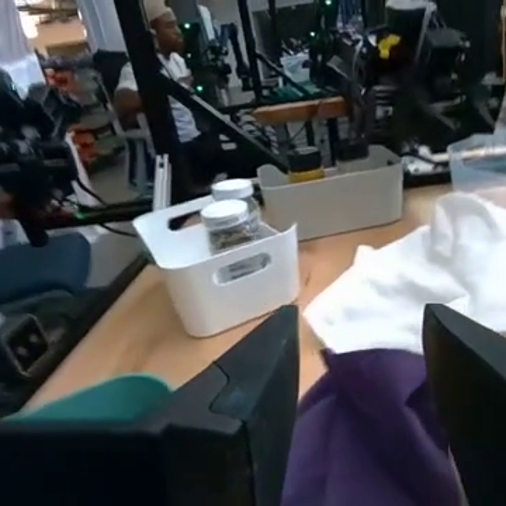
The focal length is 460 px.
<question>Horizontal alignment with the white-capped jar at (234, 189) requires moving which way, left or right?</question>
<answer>left</answer>
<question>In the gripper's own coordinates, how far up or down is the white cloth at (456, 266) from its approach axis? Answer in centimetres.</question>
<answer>It's 10.7 cm down.</answer>
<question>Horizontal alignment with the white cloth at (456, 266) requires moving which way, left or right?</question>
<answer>right</answer>
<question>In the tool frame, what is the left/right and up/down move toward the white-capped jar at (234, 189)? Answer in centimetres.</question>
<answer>Shift 9.7 cm left and 5.6 cm down.</answer>
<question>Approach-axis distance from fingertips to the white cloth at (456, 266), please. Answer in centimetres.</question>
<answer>30.3 cm in the pointing direction.</answer>
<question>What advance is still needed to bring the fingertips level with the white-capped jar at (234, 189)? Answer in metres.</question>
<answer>0.401 m forward.</answer>
